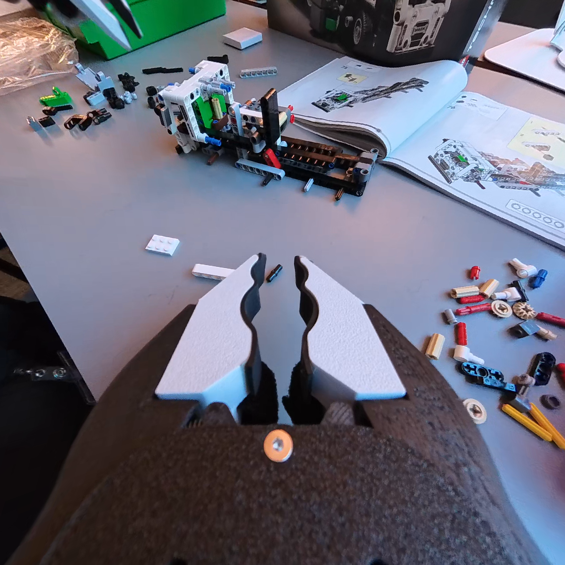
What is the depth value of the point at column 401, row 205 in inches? 8.7 inches
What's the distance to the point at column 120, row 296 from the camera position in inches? 7.4 inches
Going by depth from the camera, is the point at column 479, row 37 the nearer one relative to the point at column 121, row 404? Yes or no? no
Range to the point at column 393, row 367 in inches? 2.8 inches
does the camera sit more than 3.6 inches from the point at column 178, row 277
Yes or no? yes
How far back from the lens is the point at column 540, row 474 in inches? 4.9 inches
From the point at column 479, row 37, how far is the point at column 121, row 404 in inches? 19.0 inches
